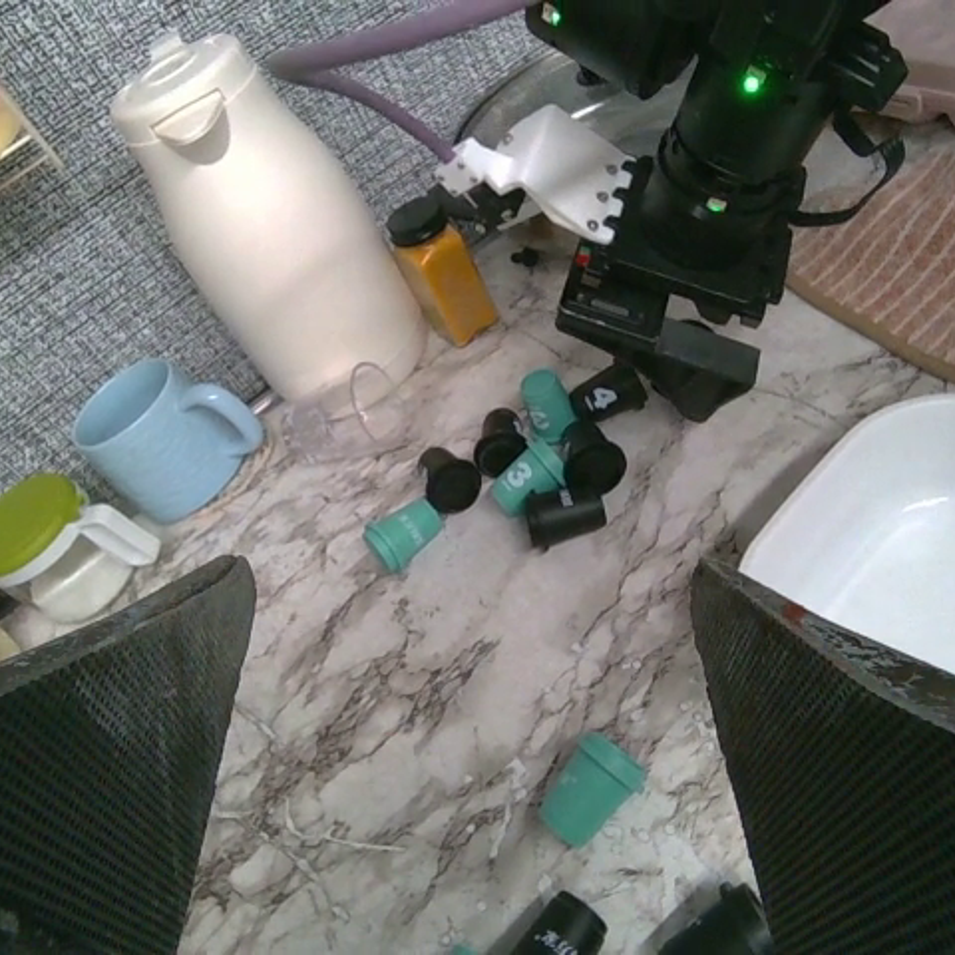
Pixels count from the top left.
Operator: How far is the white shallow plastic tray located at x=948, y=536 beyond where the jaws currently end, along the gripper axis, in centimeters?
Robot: 13.6 centimeters.
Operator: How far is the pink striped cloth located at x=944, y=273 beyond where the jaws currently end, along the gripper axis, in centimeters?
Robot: 29.8 centimeters.
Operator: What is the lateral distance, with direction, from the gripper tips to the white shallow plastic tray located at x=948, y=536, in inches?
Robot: Right 9.2 inches.
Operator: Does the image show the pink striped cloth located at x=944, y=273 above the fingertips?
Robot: Yes.
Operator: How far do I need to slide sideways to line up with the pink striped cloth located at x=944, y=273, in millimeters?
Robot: Right 278 millimeters.
